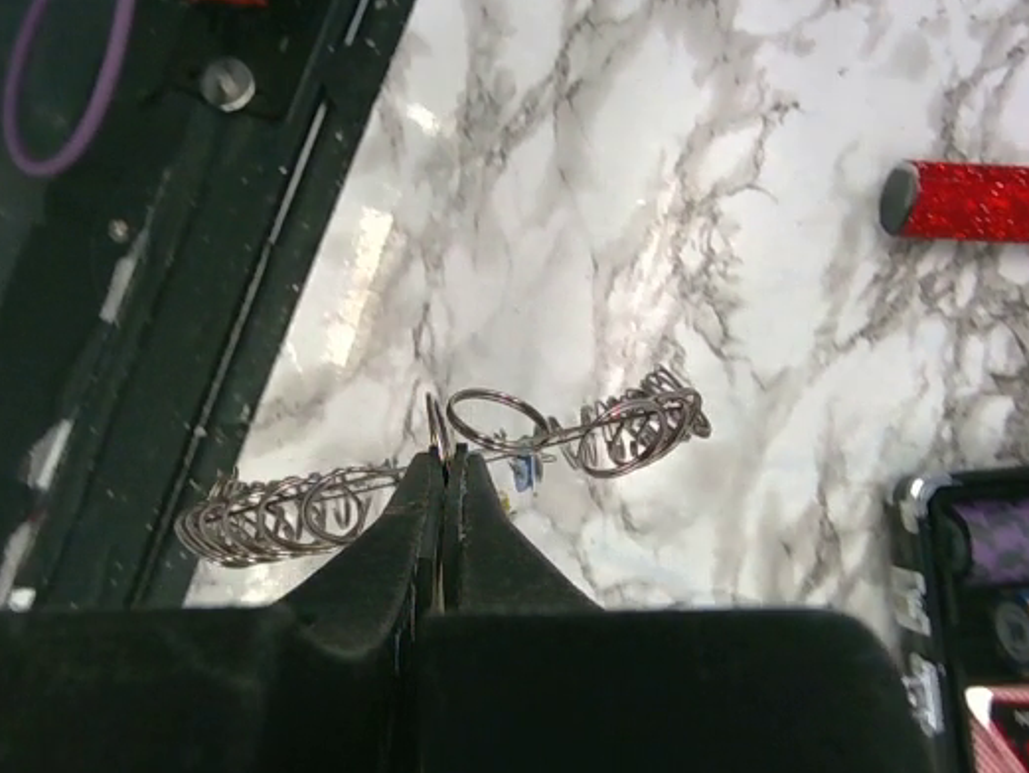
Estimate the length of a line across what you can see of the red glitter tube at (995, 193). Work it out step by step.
Actual size ≈ 3.6 cm
Endpoints: (993, 239), (997, 166)
Size in pixels = √((997 − 993)² + (239 − 166)²) = 73 px
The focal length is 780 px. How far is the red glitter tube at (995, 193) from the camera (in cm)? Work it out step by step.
Depth = focal length × actual size ÷ size in pixels = 780 × 3.6 ÷ 73 = 38.5 cm
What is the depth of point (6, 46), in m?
0.437
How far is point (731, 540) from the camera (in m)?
0.402
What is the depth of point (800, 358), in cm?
41.1
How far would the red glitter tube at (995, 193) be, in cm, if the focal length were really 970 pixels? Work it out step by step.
Depth = focal length × actual size ÷ size in pixels = 970 × 3.6 ÷ 73 = 47.8 cm
